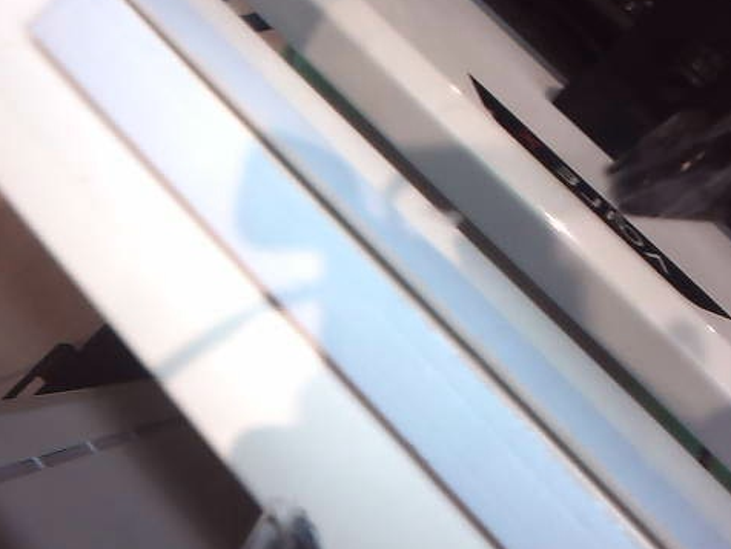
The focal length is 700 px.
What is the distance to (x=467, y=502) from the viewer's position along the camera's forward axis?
122 millimetres

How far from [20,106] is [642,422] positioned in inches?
5.20

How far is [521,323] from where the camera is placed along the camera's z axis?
5.07 inches

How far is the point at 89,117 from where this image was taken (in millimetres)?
135

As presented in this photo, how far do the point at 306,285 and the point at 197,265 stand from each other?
0.069 feet

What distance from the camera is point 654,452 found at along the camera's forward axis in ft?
0.417

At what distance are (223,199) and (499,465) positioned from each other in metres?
0.069

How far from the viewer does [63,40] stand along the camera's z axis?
13.7cm

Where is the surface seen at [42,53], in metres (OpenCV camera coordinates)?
(-0.065, -0.045, 0.138)

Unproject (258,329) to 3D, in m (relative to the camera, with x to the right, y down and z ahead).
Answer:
(-0.020, 0.010, 0.128)

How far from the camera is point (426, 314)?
12.8 centimetres

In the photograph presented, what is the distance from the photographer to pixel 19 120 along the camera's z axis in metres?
0.135

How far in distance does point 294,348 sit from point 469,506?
0.041 metres

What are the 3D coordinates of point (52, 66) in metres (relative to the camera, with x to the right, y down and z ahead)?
(-0.063, -0.042, 0.138)

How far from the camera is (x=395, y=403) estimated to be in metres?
0.125

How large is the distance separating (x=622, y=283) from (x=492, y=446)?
3.6 centimetres

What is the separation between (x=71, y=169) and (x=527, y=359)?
93 millimetres

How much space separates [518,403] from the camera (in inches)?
4.99
